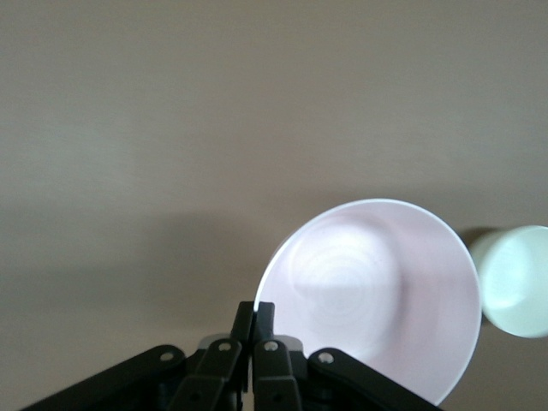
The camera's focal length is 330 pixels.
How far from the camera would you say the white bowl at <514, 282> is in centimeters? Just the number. 36.1
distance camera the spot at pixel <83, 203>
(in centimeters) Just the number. 32.6
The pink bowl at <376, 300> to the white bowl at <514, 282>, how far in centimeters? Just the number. 25.0
